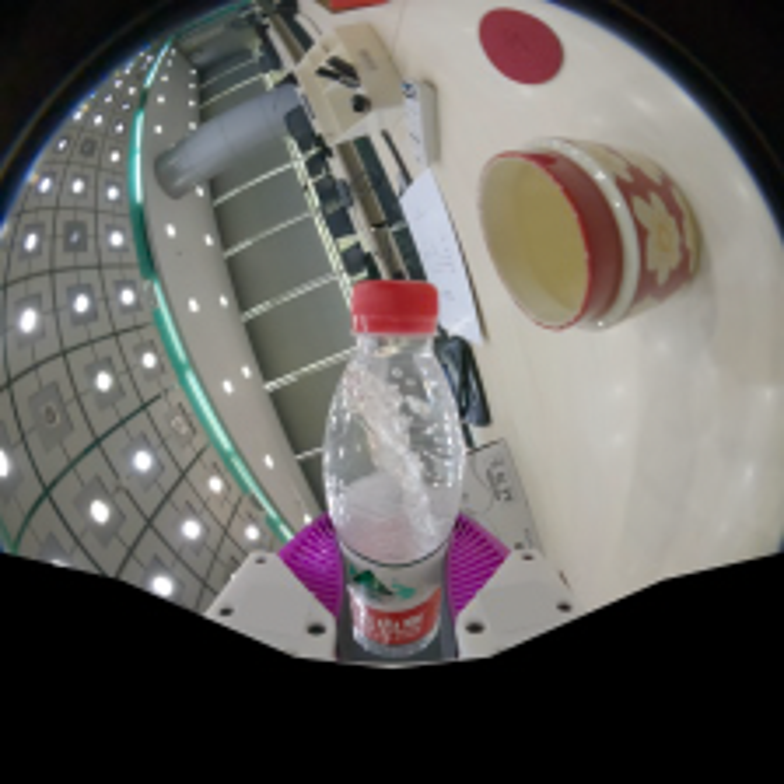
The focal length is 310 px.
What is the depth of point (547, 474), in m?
0.399
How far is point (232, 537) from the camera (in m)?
2.552
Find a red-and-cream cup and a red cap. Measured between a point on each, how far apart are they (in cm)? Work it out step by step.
Red-and-cream cup: at (568, 229), depth: about 7.8 cm
Red cap: at (397, 313), depth: about 9.5 cm
Gap across the image: about 6.4 cm
Depth gap = 9.5 - 7.8 = 1.7 cm
Distance = sqrt(gap across the image^2 + depth gap^2) = sqrt(6.4^2 + 1.7^2) = 6.6 cm
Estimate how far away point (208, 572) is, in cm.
190.2
